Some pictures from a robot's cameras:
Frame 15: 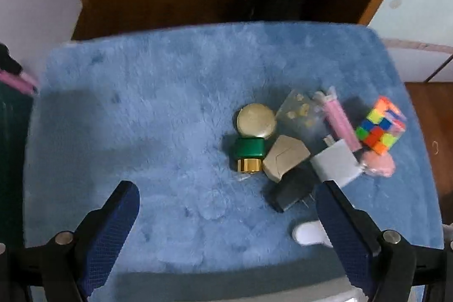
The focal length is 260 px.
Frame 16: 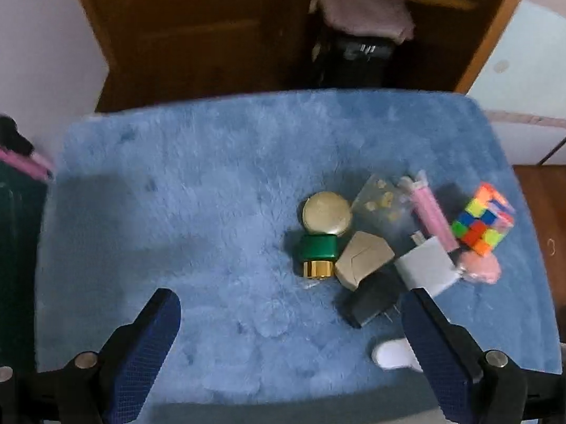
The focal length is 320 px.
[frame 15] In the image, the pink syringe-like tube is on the right.
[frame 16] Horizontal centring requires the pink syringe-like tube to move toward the left.
